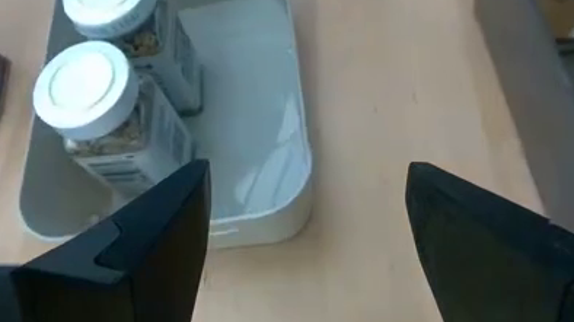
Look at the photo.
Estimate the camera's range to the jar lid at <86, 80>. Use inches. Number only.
8.1
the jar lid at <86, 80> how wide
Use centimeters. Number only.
4.3
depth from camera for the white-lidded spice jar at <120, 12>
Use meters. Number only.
0.221
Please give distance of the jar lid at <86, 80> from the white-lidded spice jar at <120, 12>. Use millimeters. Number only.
38
